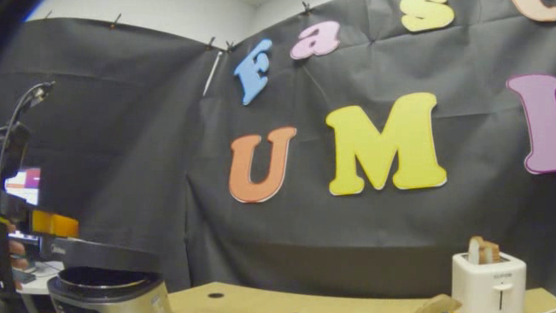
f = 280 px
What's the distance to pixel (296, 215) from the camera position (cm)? It's 90.4 cm away.
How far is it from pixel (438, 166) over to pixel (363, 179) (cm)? About 22.4 cm.
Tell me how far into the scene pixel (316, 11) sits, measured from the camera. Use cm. Estimated at 124.1 cm.
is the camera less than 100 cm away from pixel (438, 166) Yes
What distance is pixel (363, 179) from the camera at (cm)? 78.2 cm or so.
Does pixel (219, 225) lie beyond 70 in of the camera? No
